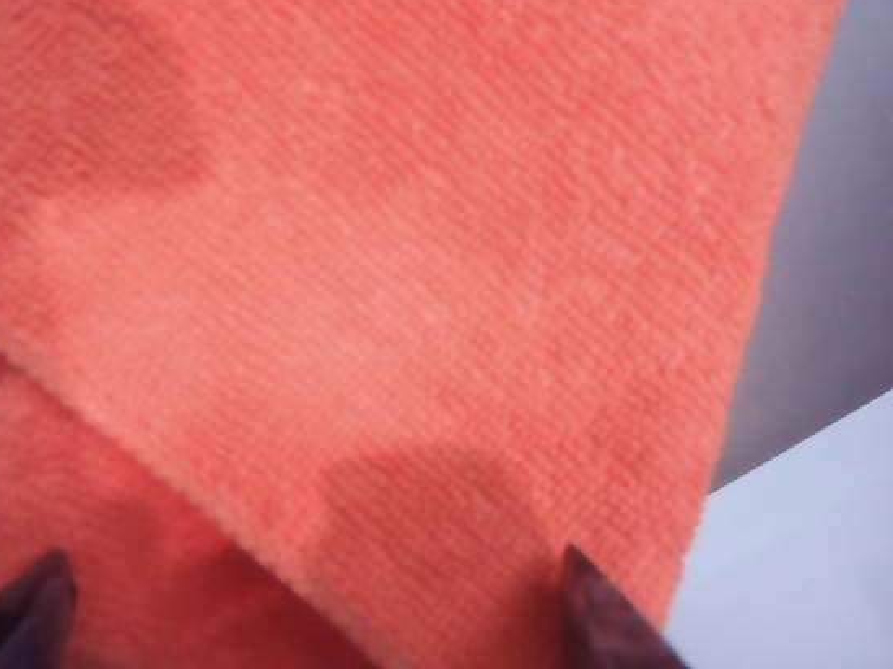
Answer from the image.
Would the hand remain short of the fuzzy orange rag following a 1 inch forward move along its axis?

Yes.

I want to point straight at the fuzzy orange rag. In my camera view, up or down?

Up.

